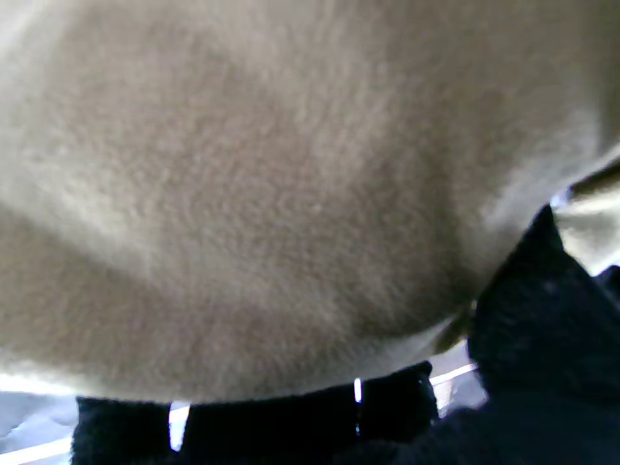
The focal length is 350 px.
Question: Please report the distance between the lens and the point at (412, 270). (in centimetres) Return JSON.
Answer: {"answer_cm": 7.1}

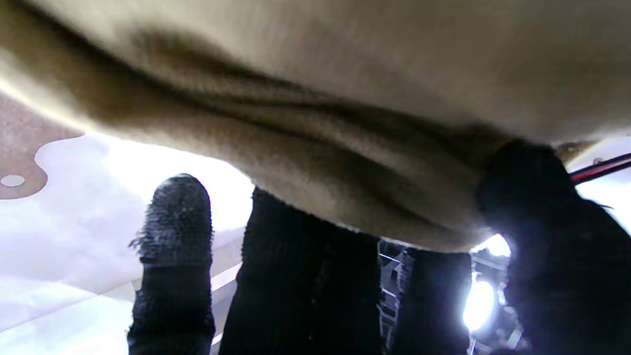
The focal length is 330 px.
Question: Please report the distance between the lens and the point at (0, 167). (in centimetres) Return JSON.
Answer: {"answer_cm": 36.8}

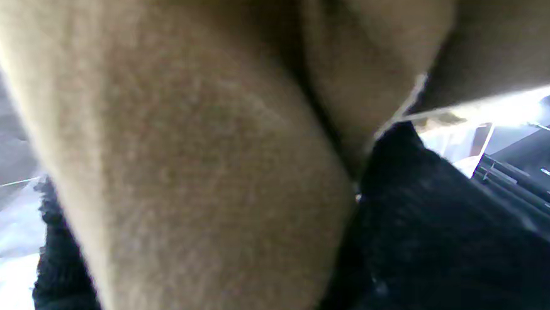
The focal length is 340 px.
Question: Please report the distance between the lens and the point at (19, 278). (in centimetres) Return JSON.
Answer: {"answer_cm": 53.2}

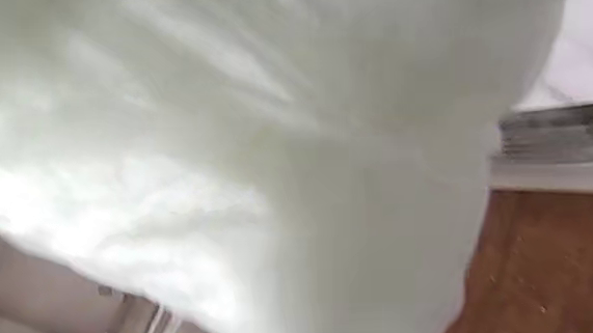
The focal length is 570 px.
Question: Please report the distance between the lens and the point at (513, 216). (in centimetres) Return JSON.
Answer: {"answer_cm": 48.3}

